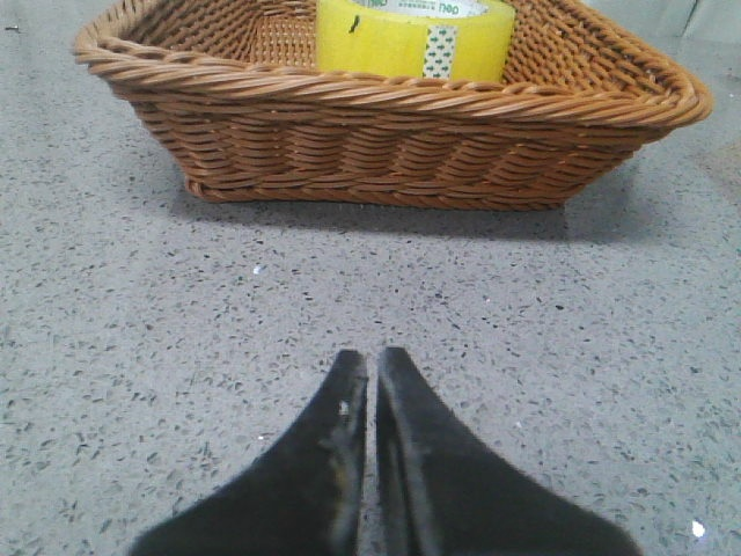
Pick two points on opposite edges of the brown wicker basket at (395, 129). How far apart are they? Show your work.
True size ≈ 21.2 cm
Edges: (132, 104), (711, 104)
Size in the image = 711 - 132 = 579 px
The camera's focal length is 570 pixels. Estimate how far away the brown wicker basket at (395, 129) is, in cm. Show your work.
Distance = focal length × true size / size in the image = 570 × 21.2 / 579 = 20.9 cm
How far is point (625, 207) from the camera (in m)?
0.279
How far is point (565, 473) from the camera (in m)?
0.155
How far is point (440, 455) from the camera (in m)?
0.071
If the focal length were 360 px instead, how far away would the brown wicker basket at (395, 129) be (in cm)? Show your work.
Distance = focal length × true size / size in the image = 360 × 21.2 / 579 = 13.2 cm
